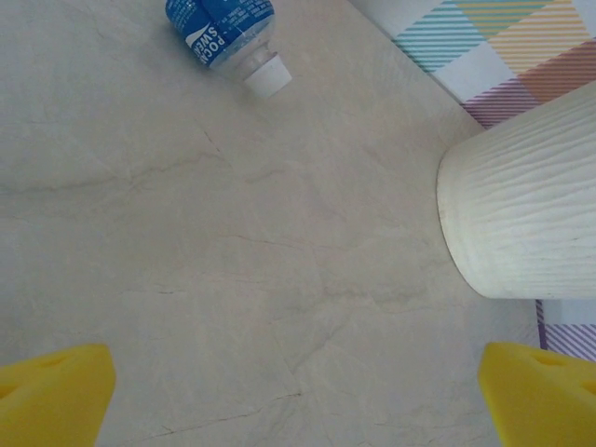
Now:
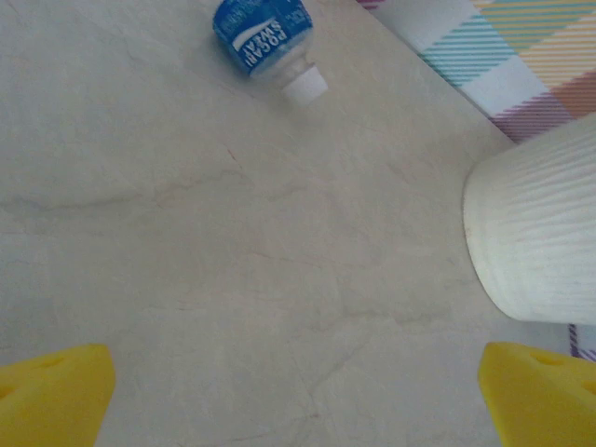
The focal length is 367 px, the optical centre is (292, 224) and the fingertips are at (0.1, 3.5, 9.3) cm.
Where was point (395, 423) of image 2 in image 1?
[375, 399]
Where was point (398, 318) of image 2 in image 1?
[376, 297]
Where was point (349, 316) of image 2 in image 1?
[329, 296]
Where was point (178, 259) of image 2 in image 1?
[156, 242]
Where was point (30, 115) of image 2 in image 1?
out of view
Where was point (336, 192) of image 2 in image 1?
[314, 175]
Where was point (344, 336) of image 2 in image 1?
[324, 316]
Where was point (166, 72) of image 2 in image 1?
[138, 52]
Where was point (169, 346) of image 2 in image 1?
[150, 330]
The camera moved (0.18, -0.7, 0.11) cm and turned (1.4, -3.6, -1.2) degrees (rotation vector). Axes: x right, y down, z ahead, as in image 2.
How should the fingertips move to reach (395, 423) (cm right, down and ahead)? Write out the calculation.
In image 1: (375, 399)
Lens distortion: small
Corrected for the turn = (375, 399) rotated by (-1.4, 3.6, 1.2) degrees = (397, 415)
Disparity in y = 415 - 423 = -8 px, too small to triangulate
Estimated depth ≈ 30.7 cm
Right of the camera ≈ 8.7 cm
Down from the camera ≈ 16.8 cm
Offset = (right, down, depth) - fingertips = (8.7, 16.8, 30.7) - (0.1, 3.5, 9.3) = (8.6, 13.3, 21.4) cm
Between the fingers? no
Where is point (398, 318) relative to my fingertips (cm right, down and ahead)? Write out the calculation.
In image 1: (376, 297)
Lens distortion: small
Corrected for the turn = (376, 297) rotated by (-1.4, 3.6, 1.2) degrees = (399, 310)
Disparity in y = 310 - 318 = -8 px, too small to triangulate
Estimated depth ≈ 33.7 cm
Right of the camera = (x - centre x) × depth / focal length = (398 - 292) × 33.7 / 367 = 9.7 cm
Down from the camera = (y - centre y) × depth / focal length = (318 - 224) × 33.7 / 367 = 8.6 cm
Offset = (right, down, depth) - fingertips = (9.7, 8.6, 33.7) - (0.1, 3.5, 9.3) = (9.6, 5.1, 24.4) cm
Between the fingers? no
